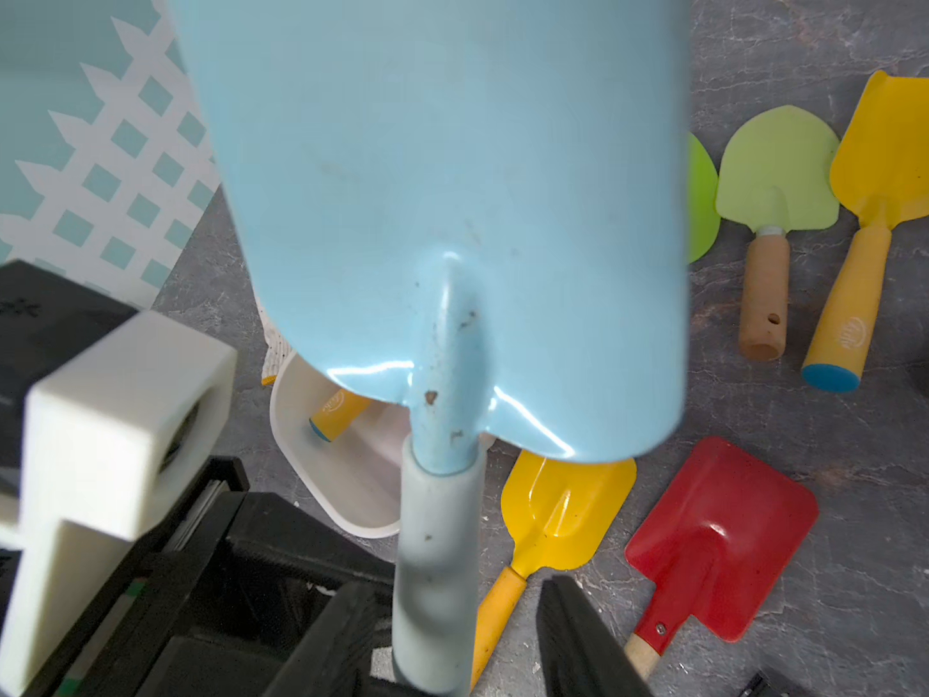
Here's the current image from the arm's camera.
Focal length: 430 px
**If the gripper must move toward the yellow shovel @ (561, 502), should it shift right or left in the camera image?**
right

**Seen from the reverse side of a transparent slide of this photo, which side of the yellow shovel @ (561, 502) is the red shovel @ (714, 545) on: left or right?**
left

